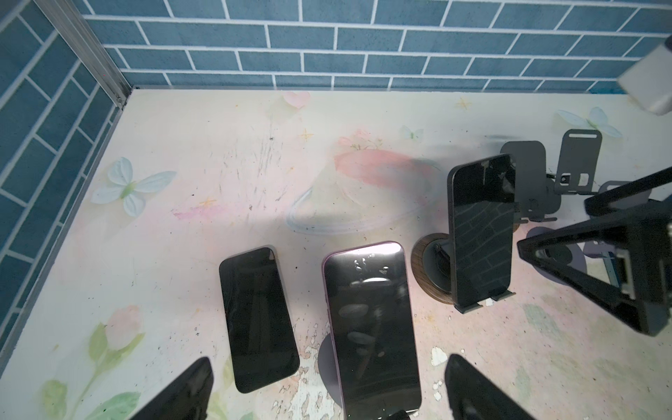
Q: If tape were laid horizontally from the left edge of the picture, which would it reach only using more tape, the purple phone @ [371, 327] or the black phone @ [258, 319]?
A: the purple phone
Q: Along the image's horizontal, which way should someone push the black phone @ [258, 319] to move it toward the purple phone @ [371, 327], right or left?
A: right
